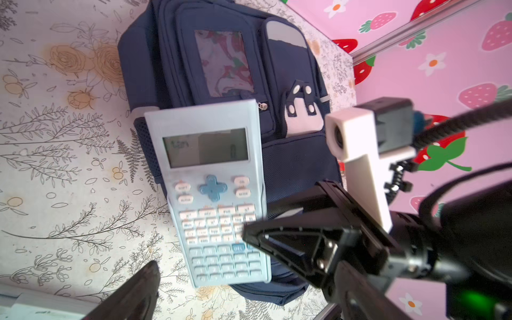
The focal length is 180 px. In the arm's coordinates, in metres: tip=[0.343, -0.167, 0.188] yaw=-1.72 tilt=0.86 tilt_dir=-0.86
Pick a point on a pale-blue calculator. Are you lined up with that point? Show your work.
Pale-blue calculator: at (213, 194)
Going straight down, the gripper lands at: (192, 241)
Error right in the picture: about 0.004 m
Error up in the picture: about 0.038 m
Picture right, in the arm's axes = (cos(yaw), sin(yaw)) = (cos(-1.72), sin(-1.72)) = (-0.149, -0.989)
Picture up, in the arm's axes = (-sin(yaw), cos(yaw)) = (0.989, -0.149)
Move = error right * picture right + error up * picture up = 0.004 * (-0.149, -0.989) + 0.038 * (0.989, -0.149) = (0.037, -0.010) m
Goal = tip + move = (0.343, -0.167) + (0.037, -0.010) = (0.380, -0.177) m
Length of the move = sqrt(0.037^2 + (-0.010)^2) = 0.038 m
Lined up (within 0.02 m)? 0.038 >= 0.02, so no
